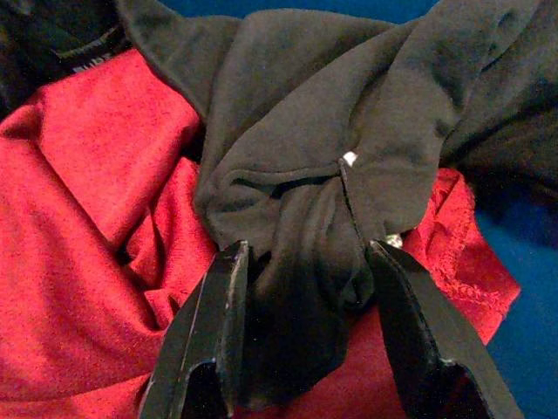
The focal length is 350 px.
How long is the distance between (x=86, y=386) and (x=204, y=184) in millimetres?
70

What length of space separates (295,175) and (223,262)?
0.044 m

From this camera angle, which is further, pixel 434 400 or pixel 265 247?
pixel 265 247

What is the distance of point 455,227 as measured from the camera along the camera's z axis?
0.470 feet

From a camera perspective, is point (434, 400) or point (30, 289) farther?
point (30, 289)

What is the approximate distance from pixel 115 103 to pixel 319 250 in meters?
0.101

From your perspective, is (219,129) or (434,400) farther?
(219,129)

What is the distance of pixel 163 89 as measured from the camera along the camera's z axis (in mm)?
145

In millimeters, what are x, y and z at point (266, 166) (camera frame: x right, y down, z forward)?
(-4, -14, 121)

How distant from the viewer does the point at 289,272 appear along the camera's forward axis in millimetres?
111

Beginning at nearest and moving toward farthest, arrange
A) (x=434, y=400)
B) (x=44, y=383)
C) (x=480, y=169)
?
(x=434, y=400)
(x=44, y=383)
(x=480, y=169)

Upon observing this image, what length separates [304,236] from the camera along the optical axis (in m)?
0.113

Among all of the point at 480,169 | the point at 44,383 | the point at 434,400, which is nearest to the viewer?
the point at 434,400

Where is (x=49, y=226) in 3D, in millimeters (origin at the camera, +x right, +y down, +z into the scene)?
(-72, 6, 111)

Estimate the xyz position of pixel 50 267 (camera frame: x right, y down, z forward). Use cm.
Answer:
(-6.9, 1.8, 10.6)

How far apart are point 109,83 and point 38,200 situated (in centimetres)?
6.0

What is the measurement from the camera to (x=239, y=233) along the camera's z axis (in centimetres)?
11.8

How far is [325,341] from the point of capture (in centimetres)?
10.7

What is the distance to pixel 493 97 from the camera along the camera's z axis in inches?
5.44

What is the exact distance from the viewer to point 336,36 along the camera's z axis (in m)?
0.147

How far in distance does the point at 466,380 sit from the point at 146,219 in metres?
0.107

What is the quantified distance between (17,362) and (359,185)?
4.58 inches

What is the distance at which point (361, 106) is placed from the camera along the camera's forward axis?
0.457ft
